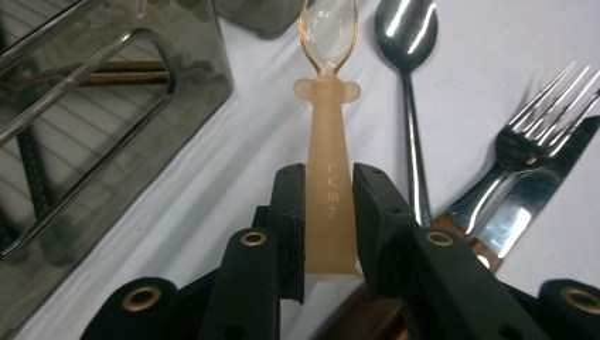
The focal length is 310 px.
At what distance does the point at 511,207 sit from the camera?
0.428 ft

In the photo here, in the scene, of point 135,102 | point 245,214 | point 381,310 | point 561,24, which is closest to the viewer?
point 381,310

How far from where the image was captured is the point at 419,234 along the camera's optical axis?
0.072 metres

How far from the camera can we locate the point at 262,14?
0.166 meters

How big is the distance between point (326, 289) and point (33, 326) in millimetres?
109

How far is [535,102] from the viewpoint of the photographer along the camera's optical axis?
161 mm

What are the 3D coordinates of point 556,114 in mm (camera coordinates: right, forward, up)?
(133, 158, 29)

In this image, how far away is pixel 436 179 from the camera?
14.1cm

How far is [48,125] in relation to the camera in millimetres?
151

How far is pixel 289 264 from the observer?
78 millimetres

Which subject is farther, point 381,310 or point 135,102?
point 135,102

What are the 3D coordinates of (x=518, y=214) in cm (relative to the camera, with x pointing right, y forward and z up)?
(9.3, 12.9, -1.9)

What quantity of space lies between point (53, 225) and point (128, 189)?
0.094ft

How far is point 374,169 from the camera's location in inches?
3.89

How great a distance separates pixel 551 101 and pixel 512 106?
22 mm

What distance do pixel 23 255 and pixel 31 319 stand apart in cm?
3.4

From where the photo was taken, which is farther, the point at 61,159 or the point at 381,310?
the point at 61,159

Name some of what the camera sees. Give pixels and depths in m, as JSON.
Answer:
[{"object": "steel spoon", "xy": [406, 43], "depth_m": 0.168}, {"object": "steel fork", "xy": [538, 121], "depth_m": 0.155}, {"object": "wooden-handled knife", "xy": [522, 213], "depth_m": 0.130}, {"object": "beige spoon", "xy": [329, 142], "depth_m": 0.108}]
